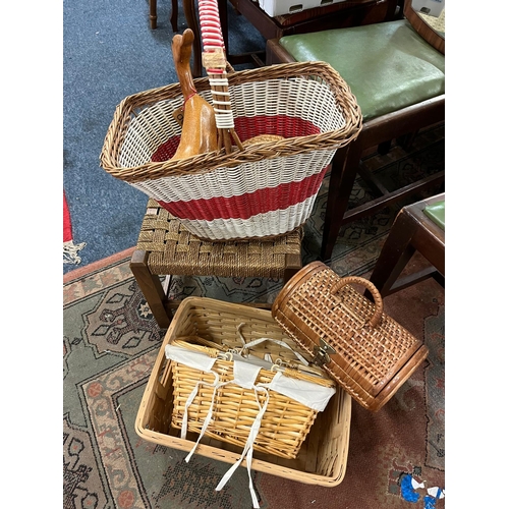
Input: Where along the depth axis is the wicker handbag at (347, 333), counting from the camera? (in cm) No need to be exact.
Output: 106 cm
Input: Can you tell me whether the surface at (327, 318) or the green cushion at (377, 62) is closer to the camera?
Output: The surface at (327, 318)
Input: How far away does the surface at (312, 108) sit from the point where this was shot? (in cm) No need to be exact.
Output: 110 cm
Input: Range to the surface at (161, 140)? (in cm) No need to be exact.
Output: 111 cm
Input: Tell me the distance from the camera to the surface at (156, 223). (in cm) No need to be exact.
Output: 117 cm
